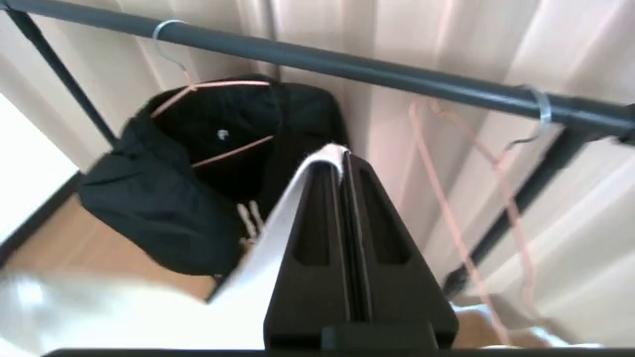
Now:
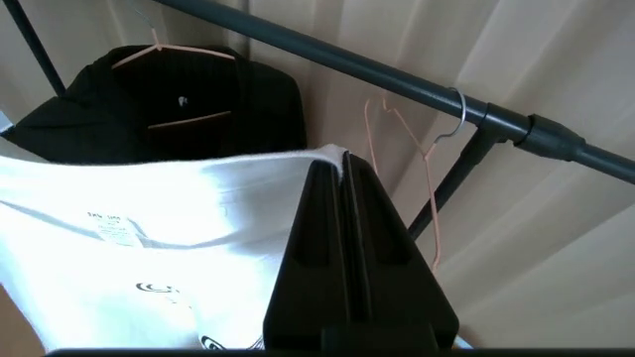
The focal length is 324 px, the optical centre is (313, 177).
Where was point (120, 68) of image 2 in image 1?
[159, 116]
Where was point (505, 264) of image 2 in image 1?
[594, 259]
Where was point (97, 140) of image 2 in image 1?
[148, 187]
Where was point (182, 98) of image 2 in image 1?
[222, 131]
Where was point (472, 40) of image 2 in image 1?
[528, 19]
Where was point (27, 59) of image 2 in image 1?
[82, 110]
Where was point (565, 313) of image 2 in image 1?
out of view
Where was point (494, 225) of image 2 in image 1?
[575, 218]
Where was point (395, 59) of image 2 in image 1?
[437, 55]
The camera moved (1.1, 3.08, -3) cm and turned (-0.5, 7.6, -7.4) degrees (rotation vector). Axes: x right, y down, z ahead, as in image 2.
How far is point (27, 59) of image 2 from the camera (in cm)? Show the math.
Match in image 1: (82, 110)
Lens distortion: small
Without the rotation = (82, 110) rotated by (0.5, -7.6, 7.4) degrees = (22, 64)
Parallax in x = 22 − 27 = -5 px, too small to triangulate
Depth ≈ 111.0 cm
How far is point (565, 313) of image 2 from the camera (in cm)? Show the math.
Match in image 1: out of view, so can't triangulate
Depth ≈ 93.9 cm
